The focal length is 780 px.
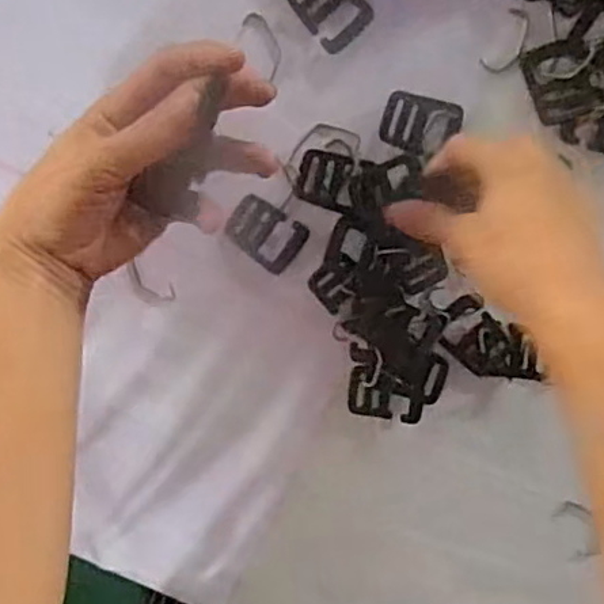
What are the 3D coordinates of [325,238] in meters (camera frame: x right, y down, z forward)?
(0.013, -0.037, 0.444)

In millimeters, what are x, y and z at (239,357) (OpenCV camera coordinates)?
(-37, 32, 467)

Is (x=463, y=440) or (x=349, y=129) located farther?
(x=463, y=440)

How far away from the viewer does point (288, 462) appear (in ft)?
1.578

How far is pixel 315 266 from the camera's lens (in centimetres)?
44.8

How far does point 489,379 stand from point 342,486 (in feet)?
0.359

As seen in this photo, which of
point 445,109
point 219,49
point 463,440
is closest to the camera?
point 219,49

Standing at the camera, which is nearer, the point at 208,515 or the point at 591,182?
the point at 591,182

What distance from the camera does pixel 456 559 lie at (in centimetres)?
49.2

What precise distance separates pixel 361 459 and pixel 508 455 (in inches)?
3.45

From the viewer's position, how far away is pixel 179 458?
47.7cm

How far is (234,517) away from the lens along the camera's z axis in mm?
488

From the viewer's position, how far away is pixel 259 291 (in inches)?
17.90

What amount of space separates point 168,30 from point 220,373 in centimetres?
20.0

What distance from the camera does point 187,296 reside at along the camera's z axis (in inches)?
17.84

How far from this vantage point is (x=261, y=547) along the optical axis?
49.2cm

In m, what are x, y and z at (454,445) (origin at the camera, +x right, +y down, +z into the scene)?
(0.090, 0.085, 0.475)

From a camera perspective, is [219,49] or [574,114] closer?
[219,49]

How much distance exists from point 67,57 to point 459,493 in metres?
0.343

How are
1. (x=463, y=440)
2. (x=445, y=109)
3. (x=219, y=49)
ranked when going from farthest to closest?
(x=463, y=440) → (x=445, y=109) → (x=219, y=49)

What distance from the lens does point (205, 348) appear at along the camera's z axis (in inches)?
18.27

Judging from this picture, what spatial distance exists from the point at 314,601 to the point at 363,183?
0.260 metres

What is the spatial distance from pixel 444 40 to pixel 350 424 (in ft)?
0.745
